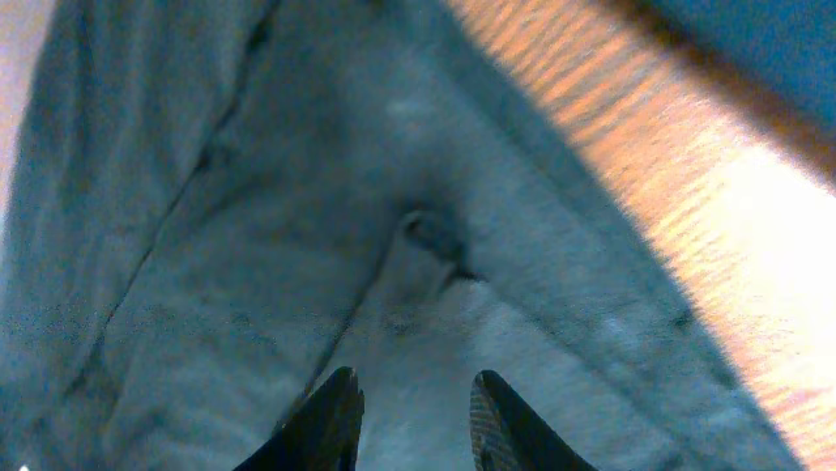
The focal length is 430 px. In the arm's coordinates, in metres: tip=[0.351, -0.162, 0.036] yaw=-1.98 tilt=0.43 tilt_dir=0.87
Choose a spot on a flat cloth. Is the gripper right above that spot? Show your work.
Flat cloth: pixel (327, 236)
Where the gripper would land: (469, 309)
Error right in the picture ~ -0.049 m
Error up in the picture ~ 0.018 m
Picture right, in the arm's axes = (cos(yaw), sin(yaw)) = (cos(-1.98), sin(-1.98)) = (-0.398, -0.917)
Picture up, in the arm's axes = (-sin(yaw), cos(yaw)) = (0.917, -0.398)
Move = error right * picture right + error up * picture up = -0.049 * (-0.398, -0.917) + 0.018 * (0.917, -0.398) = (0.036, 0.038) m
Target = tip + move = (0.351, -0.162) + (0.036, 0.038) = (0.387, -0.124) m
Length of the move = sqrt(0.036**2 + 0.038**2) = 0.052 m
Lined up (within 0.02 m)? 0.052 >= 0.02, so no
